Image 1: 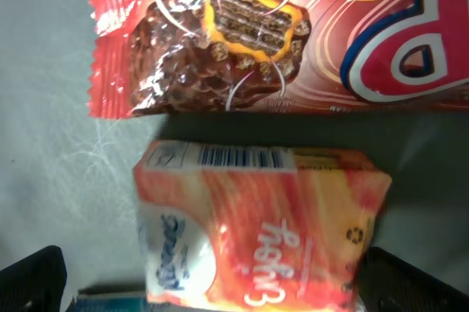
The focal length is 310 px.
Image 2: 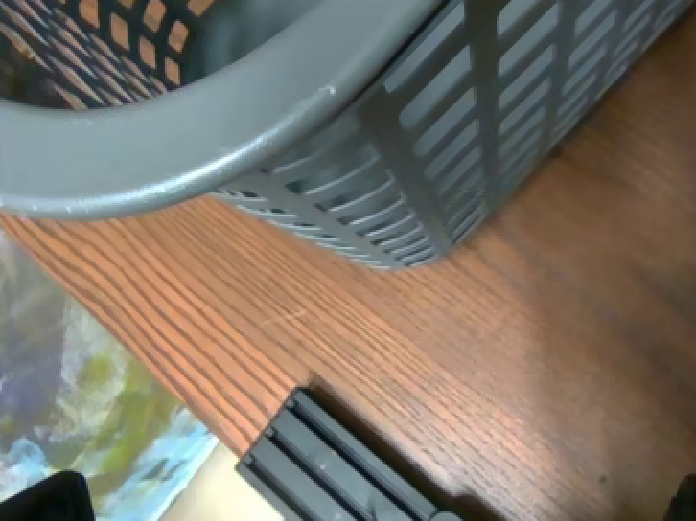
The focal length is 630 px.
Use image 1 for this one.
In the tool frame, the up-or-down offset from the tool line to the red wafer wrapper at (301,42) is 63 mm up.
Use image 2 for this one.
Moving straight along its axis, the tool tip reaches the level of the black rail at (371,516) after 174 mm.
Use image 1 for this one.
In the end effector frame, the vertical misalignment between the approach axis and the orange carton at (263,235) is 12 mm up.
